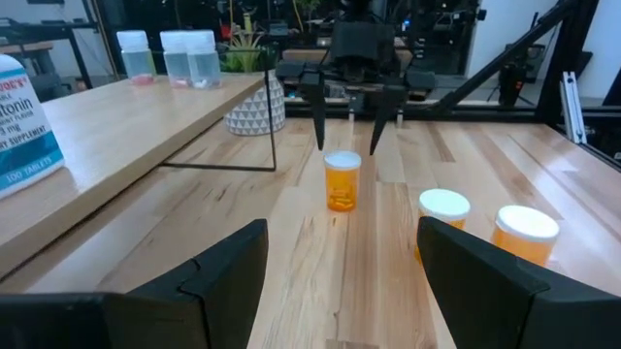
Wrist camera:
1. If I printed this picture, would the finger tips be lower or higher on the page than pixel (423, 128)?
lower
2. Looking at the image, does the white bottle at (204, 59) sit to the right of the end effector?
no
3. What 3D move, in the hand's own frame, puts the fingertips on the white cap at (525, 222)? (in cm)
16.5 right, 6.7 down and 13.4 forward
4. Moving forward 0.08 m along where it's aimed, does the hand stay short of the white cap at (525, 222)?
yes
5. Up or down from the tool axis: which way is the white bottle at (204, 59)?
up
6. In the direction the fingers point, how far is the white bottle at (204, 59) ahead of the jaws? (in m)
0.287
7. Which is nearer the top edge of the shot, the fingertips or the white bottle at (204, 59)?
the white bottle at (204, 59)
